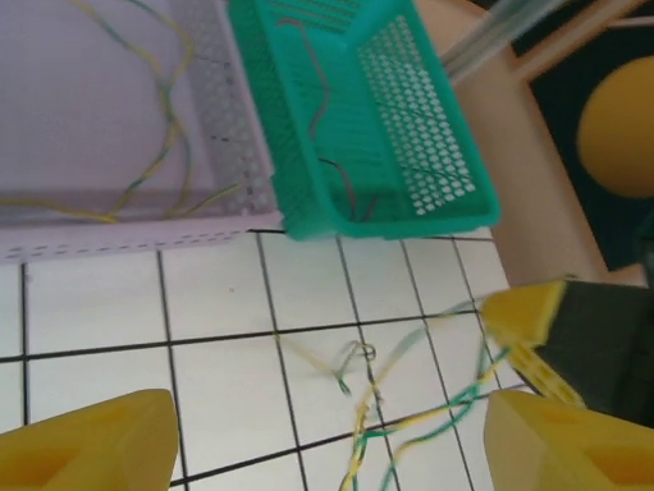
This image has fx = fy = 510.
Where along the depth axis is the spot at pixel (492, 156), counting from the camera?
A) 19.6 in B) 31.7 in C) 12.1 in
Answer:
B
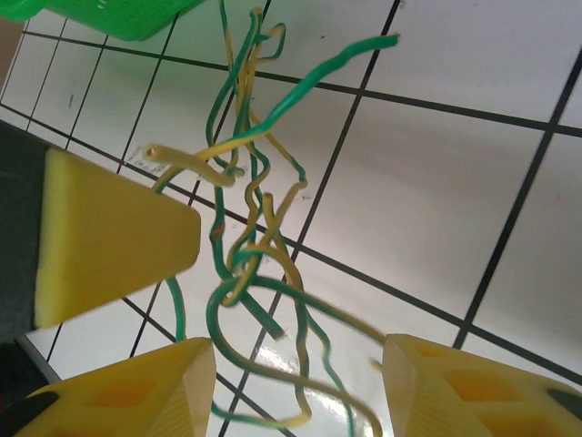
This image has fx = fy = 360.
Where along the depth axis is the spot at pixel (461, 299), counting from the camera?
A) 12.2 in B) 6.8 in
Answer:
B
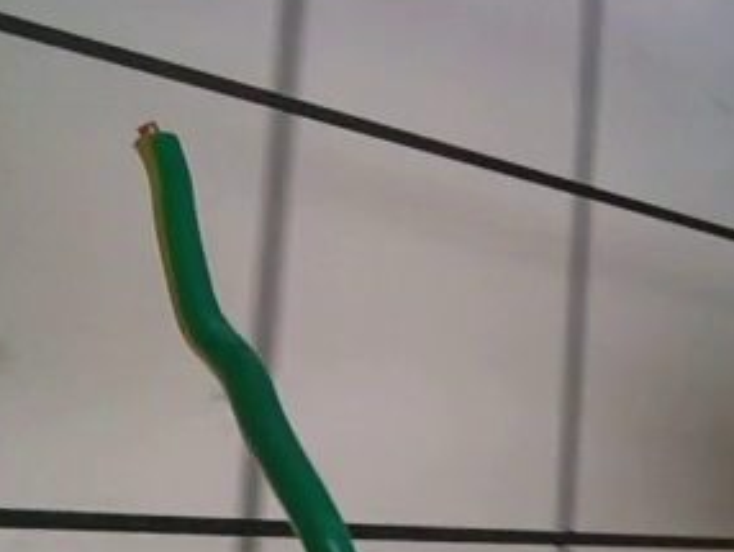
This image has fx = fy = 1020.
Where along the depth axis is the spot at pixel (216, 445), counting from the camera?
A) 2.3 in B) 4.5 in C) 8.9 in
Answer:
C
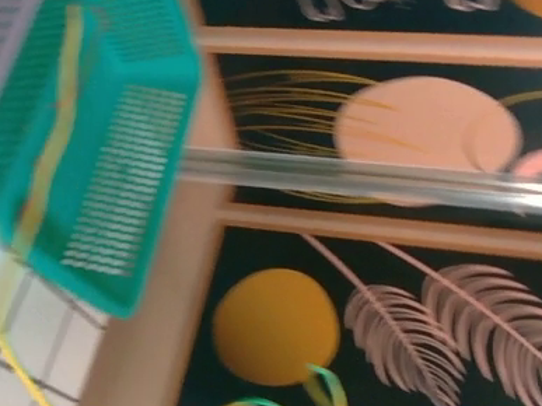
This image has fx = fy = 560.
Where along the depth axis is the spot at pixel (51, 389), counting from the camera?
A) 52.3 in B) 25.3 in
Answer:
B
